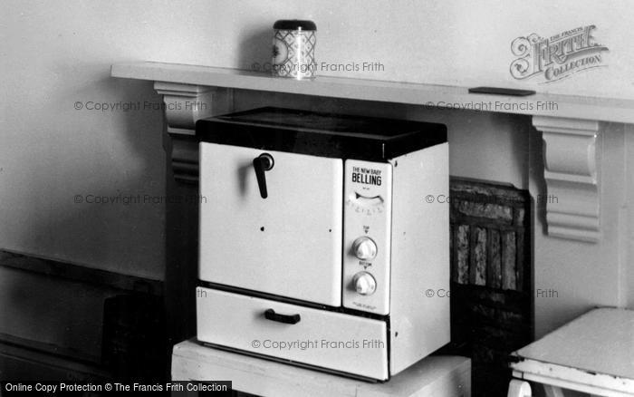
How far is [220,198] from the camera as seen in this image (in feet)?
7.52

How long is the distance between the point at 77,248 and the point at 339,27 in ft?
4.22

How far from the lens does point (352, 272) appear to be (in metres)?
2.15

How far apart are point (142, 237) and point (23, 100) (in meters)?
0.66

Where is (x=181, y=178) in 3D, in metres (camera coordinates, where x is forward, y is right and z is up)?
(2.86, -0.41, 0.06)

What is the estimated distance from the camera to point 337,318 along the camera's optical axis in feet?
7.15

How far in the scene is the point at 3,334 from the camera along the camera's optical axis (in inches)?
135

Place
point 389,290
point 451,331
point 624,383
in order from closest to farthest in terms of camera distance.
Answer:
point 624,383 → point 389,290 → point 451,331

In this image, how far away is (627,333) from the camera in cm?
203

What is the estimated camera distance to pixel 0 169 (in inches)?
132

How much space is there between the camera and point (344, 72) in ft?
8.37

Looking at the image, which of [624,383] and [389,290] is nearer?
[624,383]

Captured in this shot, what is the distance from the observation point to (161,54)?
2887 mm

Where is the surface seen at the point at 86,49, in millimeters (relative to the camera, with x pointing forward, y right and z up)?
(3047, -742, 479)

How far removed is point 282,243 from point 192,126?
68 centimetres

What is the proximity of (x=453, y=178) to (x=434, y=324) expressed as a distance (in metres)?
0.39

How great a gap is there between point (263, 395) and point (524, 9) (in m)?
1.10

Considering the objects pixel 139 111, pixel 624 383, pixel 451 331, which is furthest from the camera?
pixel 139 111

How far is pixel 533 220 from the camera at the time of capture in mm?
2307

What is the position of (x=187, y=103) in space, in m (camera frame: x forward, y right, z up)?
(2.71, -0.37, 0.27)

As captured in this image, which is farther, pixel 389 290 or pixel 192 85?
pixel 192 85

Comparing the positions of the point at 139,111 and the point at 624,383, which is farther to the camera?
the point at 139,111

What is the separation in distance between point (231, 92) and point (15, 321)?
4.25 feet
